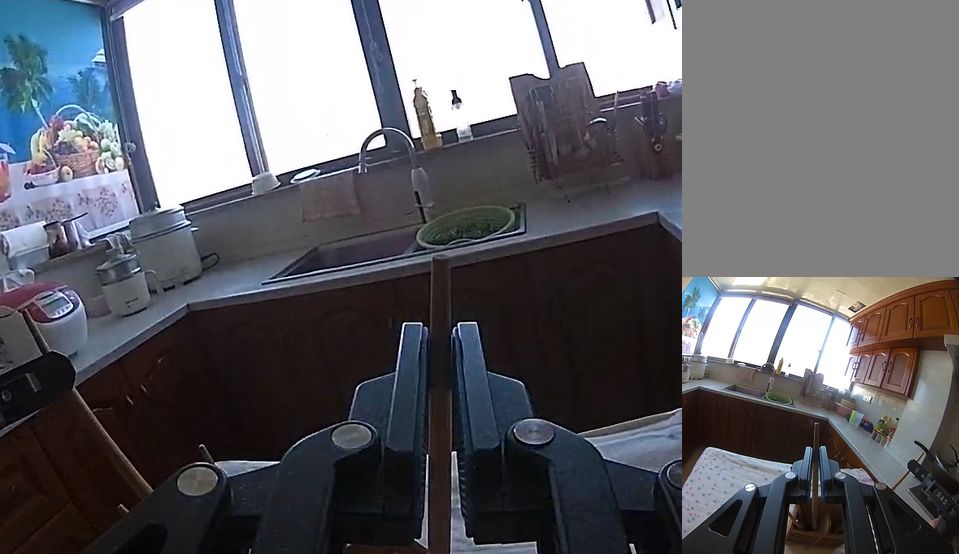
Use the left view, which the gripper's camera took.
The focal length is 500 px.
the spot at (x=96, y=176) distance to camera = 2.14 meters
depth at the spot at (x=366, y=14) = 1.83 meters
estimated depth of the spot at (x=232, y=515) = 0.07 meters
